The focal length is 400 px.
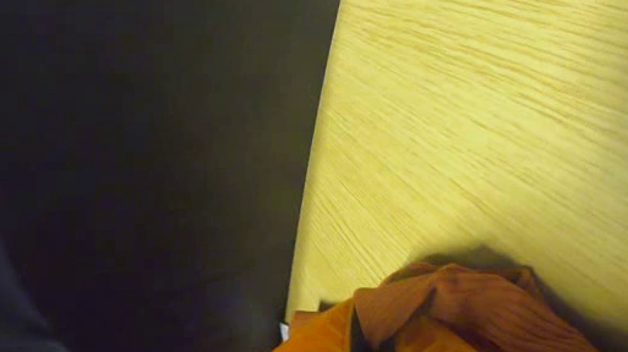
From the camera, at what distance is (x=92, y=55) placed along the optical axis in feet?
0.519

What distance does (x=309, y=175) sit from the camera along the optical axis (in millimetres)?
292

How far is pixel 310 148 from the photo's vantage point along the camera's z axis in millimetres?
284

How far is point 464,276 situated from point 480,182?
0.045m

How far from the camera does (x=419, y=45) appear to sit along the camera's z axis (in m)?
0.172

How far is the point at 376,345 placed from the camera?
0.115 meters

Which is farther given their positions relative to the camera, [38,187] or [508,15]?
[38,187]

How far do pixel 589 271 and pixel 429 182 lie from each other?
88 mm

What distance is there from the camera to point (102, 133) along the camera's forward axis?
0.180 metres

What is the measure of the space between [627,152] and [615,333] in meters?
0.069

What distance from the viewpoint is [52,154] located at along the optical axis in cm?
16.6

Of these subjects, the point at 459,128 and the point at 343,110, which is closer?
the point at 459,128

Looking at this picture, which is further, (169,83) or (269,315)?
(269,315)

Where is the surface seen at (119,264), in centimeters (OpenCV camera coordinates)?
(-12.2, 6.5, 22.0)

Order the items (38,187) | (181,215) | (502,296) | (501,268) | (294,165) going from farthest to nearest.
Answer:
1. (294,165)
2. (181,215)
3. (38,187)
4. (501,268)
5. (502,296)

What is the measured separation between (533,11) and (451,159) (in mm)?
78

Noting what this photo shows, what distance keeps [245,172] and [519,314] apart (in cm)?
19.1

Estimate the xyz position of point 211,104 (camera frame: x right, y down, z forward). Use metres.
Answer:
(-0.059, -0.044, 0.214)

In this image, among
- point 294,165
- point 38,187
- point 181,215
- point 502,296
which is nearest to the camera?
point 502,296

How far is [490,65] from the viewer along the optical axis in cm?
13.5

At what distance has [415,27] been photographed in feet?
0.567

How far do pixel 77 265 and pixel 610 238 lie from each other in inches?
10.11

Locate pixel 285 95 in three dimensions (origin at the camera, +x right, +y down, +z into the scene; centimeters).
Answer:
(-1.9, -5.7, 24.6)
